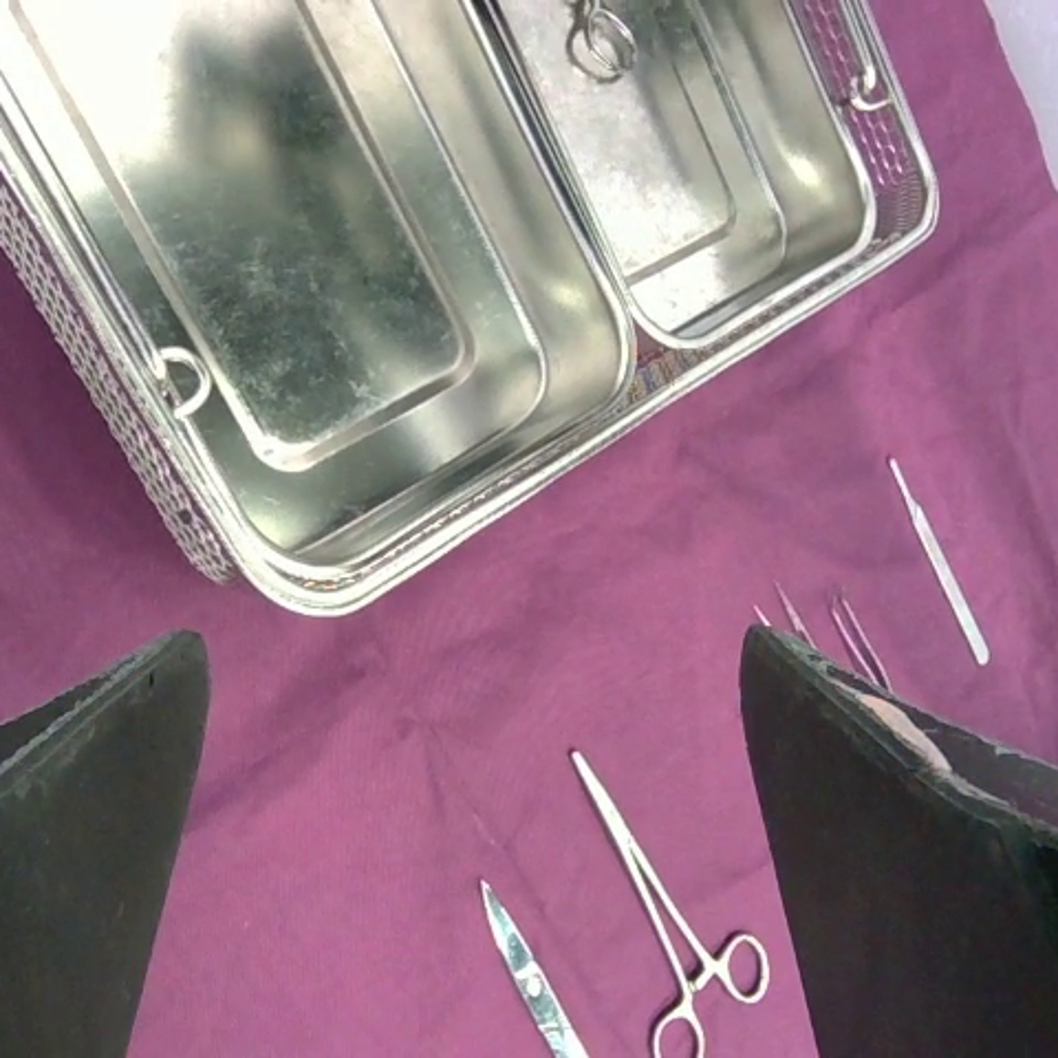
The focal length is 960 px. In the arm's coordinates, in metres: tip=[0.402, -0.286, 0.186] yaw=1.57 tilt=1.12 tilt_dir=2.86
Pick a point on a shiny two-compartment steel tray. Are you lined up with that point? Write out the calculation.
Shiny two-compartment steel tray: pixel (400, 247)
Spot straight below the gripper: (208, 669)
Error right in the image ≈ 0.058 m
Error up in the image ≈ 0.147 m
Image right, in the arm's axes = (cos(yaw), sin(yaw)) = (cos(1.57), sin(1.57)) = (0.001, 1.000)
Image up, in the arm's axes = (-sin(yaw), cos(yaw)) = (-1.000, 0.001)
Move = error right × image right + error up × image up = 0.058 × (0.001, 1.000) + 0.147 × (-1.000, 0.001) = (-0.147, 0.058) m
Target = tip + move = (0.402, -0.286) + (-0.147, 0.058) = (0.255, -0.228) m
Distance to move = √((-0.147)² + 0.058²) = 0.158 m
Lined up (within 0.02 m)? 0.158 ≥ 0.02, so no
